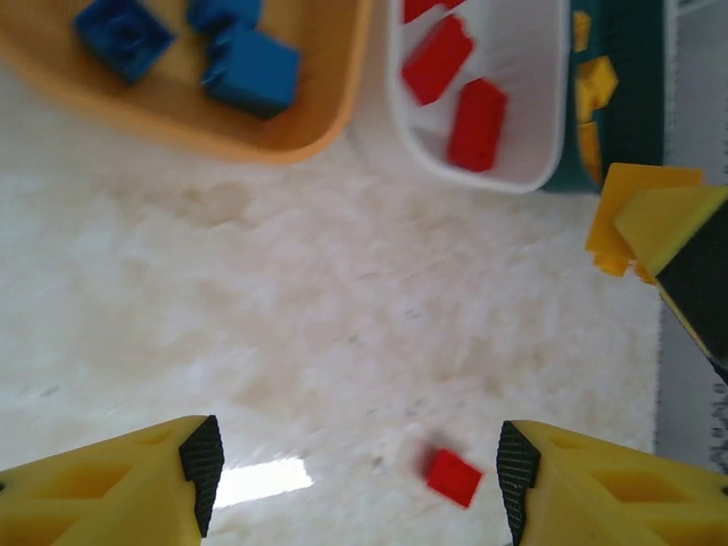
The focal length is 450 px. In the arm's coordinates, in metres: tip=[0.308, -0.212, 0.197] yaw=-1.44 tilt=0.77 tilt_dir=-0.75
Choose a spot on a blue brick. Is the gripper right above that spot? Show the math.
Blue brick: at (251, 74)
Where the gripper would land: (157, 340)
Gap right in the image: about 0.036 m
Gap up in the image: about 0.138 m
Image right, in the arm's axes = (cos(yaw), sin(yaw)) = (cos(-1.44), sin(-1.44)) = (0.130, -0.991)
Image up, in the arm's axes = (-sin(yaw), cos(yaw)) = (0.991, 0.130)
Move = gap right * image right + gap up * image up = 0.036 * (0.130, -0.991) + 0.138 * (0.991, 0.130) = (0.141, -0.018) m
Goal = tip + move = (0.308, -0.212) + (0.141, -0.018) = (0.449, -0.230) m
Distance to move = sqrt(0.141^2 + (-0.018)^2) = 0.142 m
Lined up (within 0.02 m)? 0.142 >= 0.02, so no
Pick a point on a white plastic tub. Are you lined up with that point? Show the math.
White plastic tub: at (521, 36)
Where the gripper would land: (157, 340)
Gap right in the image: about 0.262 m
Gap up in the image: about 0.228 m
Image right, in the arm's axes = (cos(yaw), sin(yaw)) = (cos(-1.44), sin(-1.44)) = (0.130, -0.991)
Image up, in the arm's axes = (-sin(yaw), cos(yaw)) = (0.991, 0.130)
Move = gap right * image right + gap up * image up = 0.262 * (0.130, -0.991) + 0.228 * (0.991, 0.130) = (0.260, -0.230) m
Goal = tip + move = (0.308, -0.212) + (0.260, -0.230) = (0.568, -0.442) m
Distance to move = sqrt(0.260^2 + (-0.230)^2) = 0.347 m
Lined up (within 0.02 m)? 0.347 >= 0.02, so no
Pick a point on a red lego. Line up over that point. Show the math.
Red lego: at (481, 108)
Where the gripper would land: (157, 340)
Gap right in the image: about 0.225 m
Gap up in the image: about 0.165 m
Image right, in the arm's axes = (cos(yaw), sin(yaw)) = (cos(-1.44), sin(-1.44)) = (0.130, -0.991)
Image up, in the arm's axes = (-sin(yaw), cos(yaw)) = (0.991, 0.130)
Move = gap right * image right + gap up * image up = 0.225 * (0.130, -0.991) + 0.165 * (0.991, 0.130) = (0.193, -0.202) m
Goal = tip + move = (0.308, -0.212) + (0.193, -0.202) = (0.501, -0.414) m
Distance to move = sqrt(0.193^2 + (-0.202)^2) = 0.279 m
Lined up to begin with (within 0.02 m)? 0.279 >= 0.02, so no
